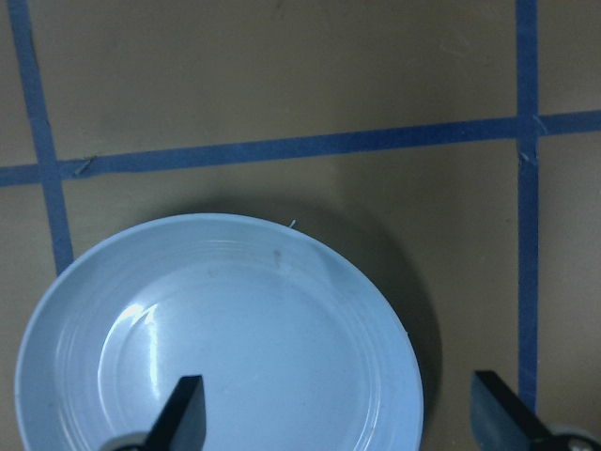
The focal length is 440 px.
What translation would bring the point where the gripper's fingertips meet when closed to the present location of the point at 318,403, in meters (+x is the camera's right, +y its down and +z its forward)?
(-0.003, 0.037, 0.073)

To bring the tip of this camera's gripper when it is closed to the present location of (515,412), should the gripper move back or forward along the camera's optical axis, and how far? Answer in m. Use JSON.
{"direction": "back", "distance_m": 0.043}

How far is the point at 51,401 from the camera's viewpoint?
0.229 m

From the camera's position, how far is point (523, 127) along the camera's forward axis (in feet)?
0.686

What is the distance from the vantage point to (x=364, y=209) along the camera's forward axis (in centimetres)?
21.8

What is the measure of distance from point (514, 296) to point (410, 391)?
0.072 meters

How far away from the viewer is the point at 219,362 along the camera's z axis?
0.759ft

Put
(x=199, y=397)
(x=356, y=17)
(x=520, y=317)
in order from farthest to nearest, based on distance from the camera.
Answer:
1. (x=520, y=317)
2. (x=356, y=17)
3. (x=199, y=397)

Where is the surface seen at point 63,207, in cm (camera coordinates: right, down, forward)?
(-12.2, -0.9, 22.3)

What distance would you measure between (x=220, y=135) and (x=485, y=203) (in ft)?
0.443

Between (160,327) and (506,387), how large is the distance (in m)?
0.167

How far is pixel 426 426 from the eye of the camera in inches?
9.31

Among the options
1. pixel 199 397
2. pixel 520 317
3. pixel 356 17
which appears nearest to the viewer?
pixel 199 397

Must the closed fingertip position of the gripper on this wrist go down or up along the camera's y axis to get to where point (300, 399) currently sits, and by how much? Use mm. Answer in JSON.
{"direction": "down", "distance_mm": 35}

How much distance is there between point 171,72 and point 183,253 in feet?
0.287

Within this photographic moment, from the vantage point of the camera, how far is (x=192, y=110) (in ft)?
0.698

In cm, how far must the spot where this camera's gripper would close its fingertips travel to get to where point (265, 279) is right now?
7.5

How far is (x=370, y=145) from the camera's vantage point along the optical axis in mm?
213

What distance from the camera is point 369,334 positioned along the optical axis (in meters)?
0.220

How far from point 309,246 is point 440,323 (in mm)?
82

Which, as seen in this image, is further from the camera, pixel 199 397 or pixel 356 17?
pixel 356 17

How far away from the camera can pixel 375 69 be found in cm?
20.7

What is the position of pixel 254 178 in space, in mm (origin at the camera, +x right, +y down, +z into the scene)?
(-24, -23, 218)

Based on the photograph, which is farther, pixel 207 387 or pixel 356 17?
pixel 207 387

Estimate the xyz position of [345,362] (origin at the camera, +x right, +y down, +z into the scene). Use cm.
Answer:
(2.2, 7.1, 22.8)

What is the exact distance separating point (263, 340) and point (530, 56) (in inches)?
7.48

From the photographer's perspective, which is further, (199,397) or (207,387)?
(207,387)
